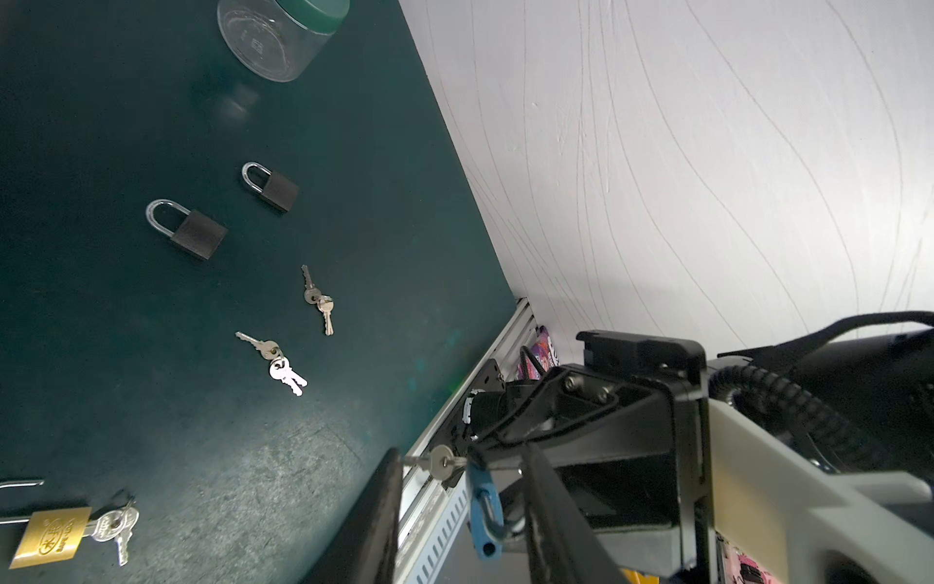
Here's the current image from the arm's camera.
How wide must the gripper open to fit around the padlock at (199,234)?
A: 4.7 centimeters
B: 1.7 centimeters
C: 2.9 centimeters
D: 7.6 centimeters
C: 2.9 centimeters
